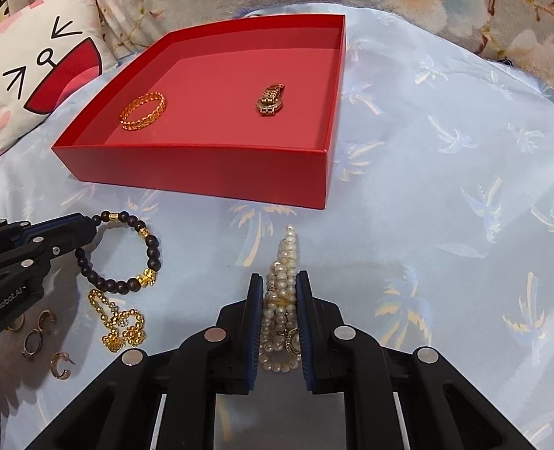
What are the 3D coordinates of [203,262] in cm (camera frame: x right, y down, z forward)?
(-4.2, 2.1, 15.0)

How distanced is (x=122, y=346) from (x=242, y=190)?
0.118 meters

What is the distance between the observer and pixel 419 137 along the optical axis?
0.626ft

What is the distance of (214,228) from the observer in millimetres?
164

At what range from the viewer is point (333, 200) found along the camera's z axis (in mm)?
167

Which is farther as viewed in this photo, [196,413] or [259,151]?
[259,151]

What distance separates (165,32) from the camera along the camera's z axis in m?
0.398

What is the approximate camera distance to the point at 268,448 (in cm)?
8.8

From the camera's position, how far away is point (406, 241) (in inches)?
5.61

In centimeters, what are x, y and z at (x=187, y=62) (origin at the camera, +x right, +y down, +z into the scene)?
(-12.5, -22.4, 31.3)

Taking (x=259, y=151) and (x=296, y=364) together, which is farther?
(x=259, y=151)

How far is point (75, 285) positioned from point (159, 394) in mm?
131

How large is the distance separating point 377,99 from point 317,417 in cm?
25.1

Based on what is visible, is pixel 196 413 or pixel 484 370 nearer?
pixel 196 413

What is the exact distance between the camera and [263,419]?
0.319 ft

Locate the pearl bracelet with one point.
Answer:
[284,268]

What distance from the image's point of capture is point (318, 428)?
9.2 centimetres

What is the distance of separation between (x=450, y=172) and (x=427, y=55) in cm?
17.2
